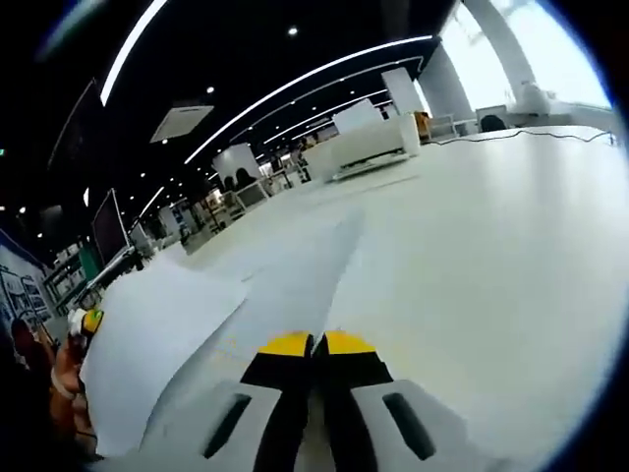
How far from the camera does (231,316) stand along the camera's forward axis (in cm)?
19.2

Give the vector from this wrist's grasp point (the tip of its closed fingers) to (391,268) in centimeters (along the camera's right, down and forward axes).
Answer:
(5.2, -3.1, 3.5)

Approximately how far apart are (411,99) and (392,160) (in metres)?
5.433

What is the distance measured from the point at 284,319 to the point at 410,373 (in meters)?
0.108

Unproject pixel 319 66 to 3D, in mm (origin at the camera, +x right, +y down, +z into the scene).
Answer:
(89, -3269, 2926)

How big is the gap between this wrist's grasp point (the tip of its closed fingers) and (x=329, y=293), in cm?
4.2

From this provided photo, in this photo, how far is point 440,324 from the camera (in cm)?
9.5

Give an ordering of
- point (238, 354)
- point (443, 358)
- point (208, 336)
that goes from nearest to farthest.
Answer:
point (443, 358)
point (238, 354)
point (208, 336)

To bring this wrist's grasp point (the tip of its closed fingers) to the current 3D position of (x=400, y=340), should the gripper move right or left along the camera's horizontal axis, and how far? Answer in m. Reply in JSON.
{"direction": "right", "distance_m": 0.036}

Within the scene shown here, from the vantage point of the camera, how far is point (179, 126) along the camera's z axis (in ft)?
8.472

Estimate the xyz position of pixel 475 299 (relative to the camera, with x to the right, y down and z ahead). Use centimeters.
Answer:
(9.7, 3.7, 9.4)

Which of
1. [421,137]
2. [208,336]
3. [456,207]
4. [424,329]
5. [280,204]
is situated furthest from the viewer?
[421,137]

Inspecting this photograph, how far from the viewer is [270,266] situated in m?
0.269

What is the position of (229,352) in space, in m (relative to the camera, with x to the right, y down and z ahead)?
(-0.070, 0.092, 0.141)

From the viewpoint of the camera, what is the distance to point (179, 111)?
2.155 meters

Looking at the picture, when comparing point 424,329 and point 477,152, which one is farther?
point 477,152

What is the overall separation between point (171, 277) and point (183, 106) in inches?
128.19

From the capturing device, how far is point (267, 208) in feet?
2.640

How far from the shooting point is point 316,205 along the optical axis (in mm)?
499

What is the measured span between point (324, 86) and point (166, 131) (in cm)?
390.5

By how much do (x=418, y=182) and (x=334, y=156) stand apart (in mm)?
427

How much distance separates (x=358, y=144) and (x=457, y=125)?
2856mm

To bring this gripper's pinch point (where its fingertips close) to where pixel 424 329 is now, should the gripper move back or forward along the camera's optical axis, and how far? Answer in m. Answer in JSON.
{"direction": "back", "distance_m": 0.030}

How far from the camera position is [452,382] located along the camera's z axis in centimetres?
6.2

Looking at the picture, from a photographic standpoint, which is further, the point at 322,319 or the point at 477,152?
the point at 477,152

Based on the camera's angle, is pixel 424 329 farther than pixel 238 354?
No

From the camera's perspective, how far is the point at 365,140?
0.643 metres
